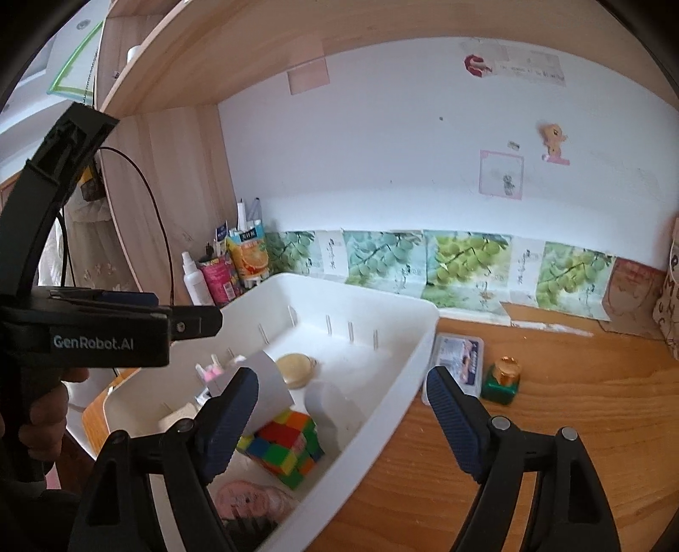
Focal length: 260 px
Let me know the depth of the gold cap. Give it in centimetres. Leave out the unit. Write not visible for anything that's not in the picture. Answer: 21.8
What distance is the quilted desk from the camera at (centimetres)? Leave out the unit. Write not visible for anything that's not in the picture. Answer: not visible
